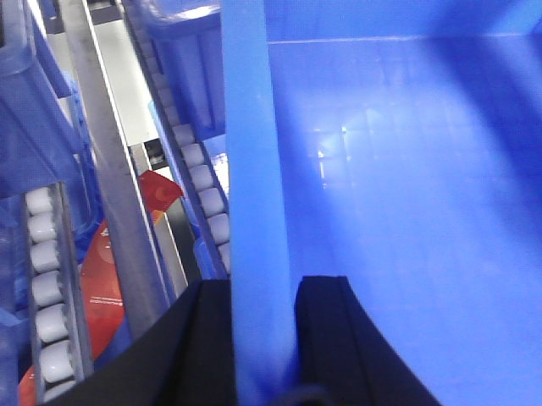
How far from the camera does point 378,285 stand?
0.873 feet

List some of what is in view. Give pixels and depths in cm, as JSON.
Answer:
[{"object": "blue bin", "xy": [398, 212], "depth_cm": 28.8}]

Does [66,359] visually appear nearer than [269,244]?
No

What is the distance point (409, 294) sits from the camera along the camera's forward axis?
26.6cm

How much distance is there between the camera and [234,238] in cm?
10.0

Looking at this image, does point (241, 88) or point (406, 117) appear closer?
point (241, 88)

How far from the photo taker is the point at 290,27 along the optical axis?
1.089 feet

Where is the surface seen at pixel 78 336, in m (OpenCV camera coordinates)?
(-0.168, 0.140, 0.388)

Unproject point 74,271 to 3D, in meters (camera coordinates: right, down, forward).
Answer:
(-0.189, 0.089, 0.429)

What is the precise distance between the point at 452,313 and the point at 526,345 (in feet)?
0.155

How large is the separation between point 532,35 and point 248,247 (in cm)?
38.1

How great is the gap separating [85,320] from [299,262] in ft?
0.815

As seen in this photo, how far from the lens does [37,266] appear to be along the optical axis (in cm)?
42.2

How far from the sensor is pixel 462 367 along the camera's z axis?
25.1 centimetres

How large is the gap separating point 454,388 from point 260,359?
0.690 feet

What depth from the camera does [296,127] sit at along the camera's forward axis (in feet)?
1.022

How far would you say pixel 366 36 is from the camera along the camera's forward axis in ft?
1.126

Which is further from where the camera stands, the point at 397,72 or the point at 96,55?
the point at 96,55
